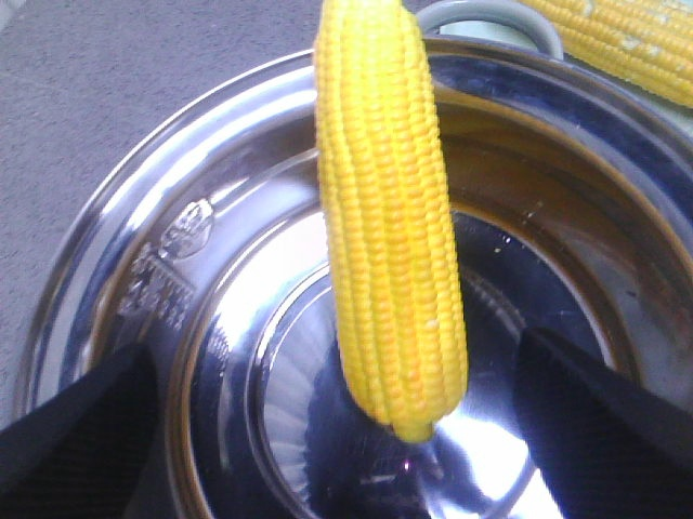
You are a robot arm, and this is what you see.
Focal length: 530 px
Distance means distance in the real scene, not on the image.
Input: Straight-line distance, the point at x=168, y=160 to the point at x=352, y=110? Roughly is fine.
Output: approx. 7 cm
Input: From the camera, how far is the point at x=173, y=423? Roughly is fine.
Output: approx. 22 cm
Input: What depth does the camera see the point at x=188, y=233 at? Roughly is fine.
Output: approx. 21 cm
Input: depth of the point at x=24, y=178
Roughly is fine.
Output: approx. 37 cm
